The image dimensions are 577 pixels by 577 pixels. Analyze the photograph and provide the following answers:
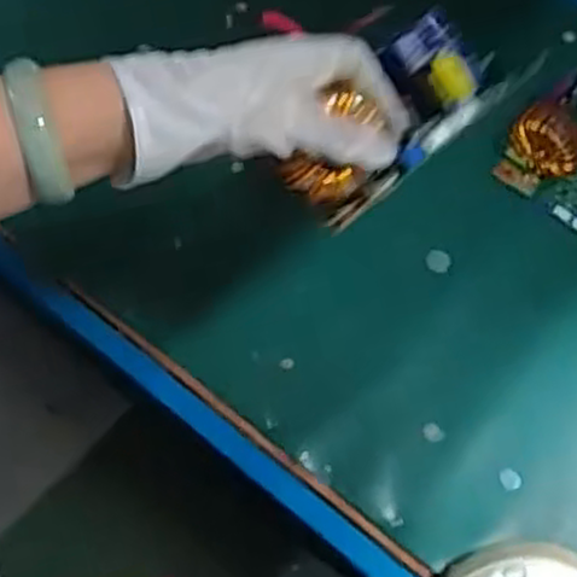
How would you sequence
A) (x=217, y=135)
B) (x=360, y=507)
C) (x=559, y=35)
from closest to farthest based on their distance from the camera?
(x=217, y=135) < (x=360, y=507) < (x=559, y=35)

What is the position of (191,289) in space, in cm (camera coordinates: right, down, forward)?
(-8.1, 0.0, 77.2)

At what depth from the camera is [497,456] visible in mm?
711

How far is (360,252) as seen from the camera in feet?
2.537

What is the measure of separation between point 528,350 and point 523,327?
19 mm

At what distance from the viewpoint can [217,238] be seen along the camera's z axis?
2.593 ft

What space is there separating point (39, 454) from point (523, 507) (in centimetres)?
58.4

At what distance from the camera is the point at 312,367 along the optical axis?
0.743 metres

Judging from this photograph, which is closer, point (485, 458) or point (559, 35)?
point (485, 458)

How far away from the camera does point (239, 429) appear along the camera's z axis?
0.731 m

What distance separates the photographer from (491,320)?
74.3 centimetres

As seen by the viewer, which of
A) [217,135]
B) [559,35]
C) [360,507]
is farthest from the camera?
[559,35]

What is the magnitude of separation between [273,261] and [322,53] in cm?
34.2

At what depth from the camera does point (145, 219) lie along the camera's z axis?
79.2 centimetres

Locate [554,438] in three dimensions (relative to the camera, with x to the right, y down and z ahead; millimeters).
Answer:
(213, 120, 712)

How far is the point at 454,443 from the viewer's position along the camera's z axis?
0.718m

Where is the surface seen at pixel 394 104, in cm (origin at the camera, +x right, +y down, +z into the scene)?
(5.7, -9.9, 47.4)

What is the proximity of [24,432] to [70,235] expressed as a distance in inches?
14.06

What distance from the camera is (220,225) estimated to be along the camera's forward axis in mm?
794

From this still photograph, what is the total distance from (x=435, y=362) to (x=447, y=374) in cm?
1.4

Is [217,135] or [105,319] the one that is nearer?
[217,135]

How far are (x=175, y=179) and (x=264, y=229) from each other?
91 millimetres
